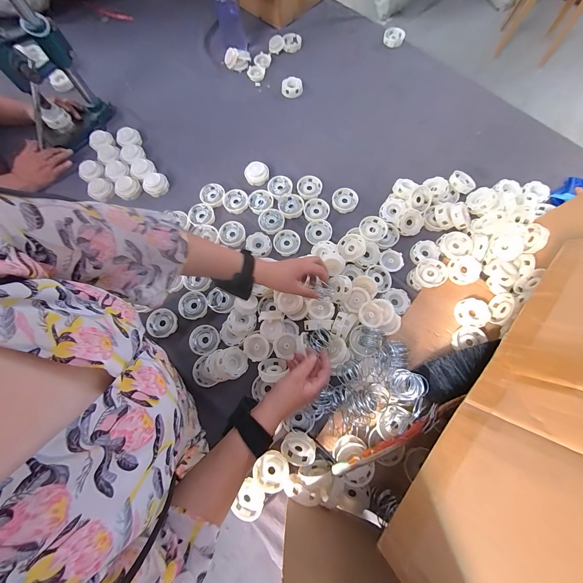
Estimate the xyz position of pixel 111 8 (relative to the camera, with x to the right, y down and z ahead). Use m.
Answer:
(-0.606, -0.953, 0.898)

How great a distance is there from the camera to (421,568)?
24.0 cm

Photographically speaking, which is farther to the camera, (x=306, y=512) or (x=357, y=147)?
(x=357, y=147)

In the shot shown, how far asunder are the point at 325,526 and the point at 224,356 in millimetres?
307

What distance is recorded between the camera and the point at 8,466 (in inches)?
6.12

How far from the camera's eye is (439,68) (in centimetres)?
74.4

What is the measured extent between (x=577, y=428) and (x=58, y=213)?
0.521 m

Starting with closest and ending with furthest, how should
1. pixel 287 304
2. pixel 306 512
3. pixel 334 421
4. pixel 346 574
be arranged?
pixel 346 574
pixel 306 512
pixel 334 421
pixel 287 304

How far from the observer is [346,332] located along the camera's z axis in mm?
506

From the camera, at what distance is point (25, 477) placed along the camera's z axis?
0.158 meters

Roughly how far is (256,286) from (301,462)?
1.107 ft

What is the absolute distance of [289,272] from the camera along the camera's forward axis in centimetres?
44.6

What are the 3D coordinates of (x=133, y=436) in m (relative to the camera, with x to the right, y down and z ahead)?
(-0.133, 0.122, 0.223)

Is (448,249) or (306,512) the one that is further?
(448,249)

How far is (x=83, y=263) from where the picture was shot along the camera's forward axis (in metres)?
0.283

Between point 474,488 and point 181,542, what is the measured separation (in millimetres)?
294

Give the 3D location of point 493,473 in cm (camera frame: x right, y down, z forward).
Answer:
(19.0, 17.2, 25.1)

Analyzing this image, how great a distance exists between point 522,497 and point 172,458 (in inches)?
12.61

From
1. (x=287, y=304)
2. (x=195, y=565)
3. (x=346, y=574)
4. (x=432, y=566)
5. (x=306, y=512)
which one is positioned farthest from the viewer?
(x=287, y=304)

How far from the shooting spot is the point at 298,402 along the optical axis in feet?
1.200

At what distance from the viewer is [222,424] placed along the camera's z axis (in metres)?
0.491

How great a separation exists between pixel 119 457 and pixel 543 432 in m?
0.377

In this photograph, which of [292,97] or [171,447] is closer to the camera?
[171,447]
